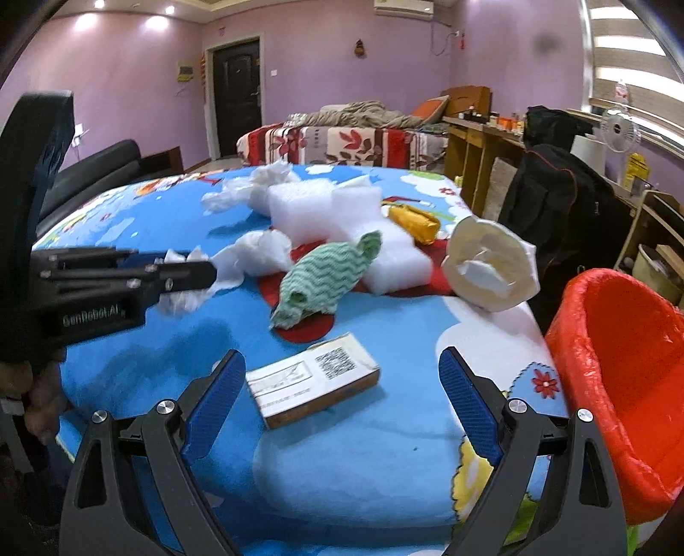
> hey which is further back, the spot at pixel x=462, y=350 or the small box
The spot at pixel x=462, y=350
